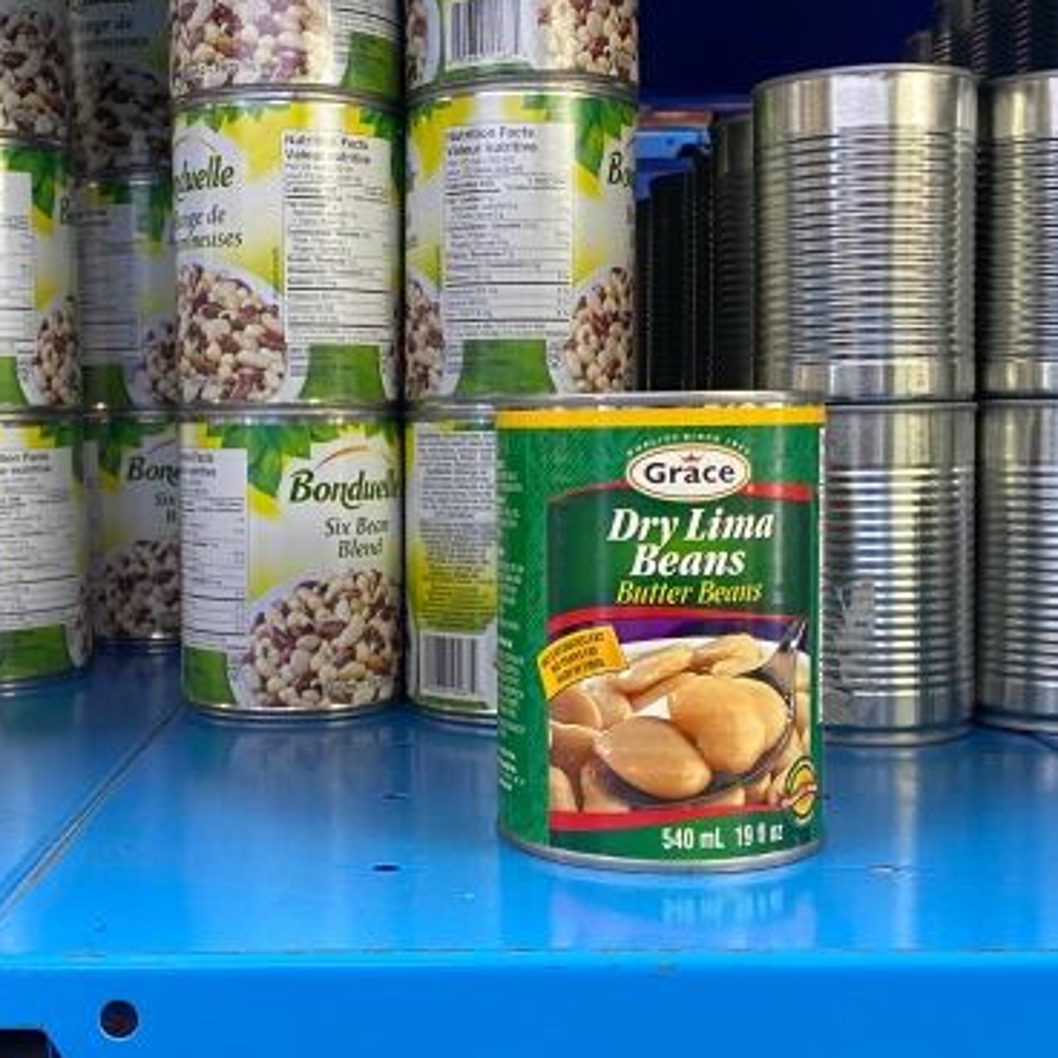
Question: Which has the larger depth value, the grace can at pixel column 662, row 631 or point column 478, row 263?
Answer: Point column 478, row 263.

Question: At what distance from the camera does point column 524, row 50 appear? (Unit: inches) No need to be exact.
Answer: 40 inches.

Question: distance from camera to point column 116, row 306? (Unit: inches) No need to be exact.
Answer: 47 inches.

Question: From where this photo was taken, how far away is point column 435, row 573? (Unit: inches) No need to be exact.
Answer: 41 inches.

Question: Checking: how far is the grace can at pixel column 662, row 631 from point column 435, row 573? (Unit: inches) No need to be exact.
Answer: 9 inches.

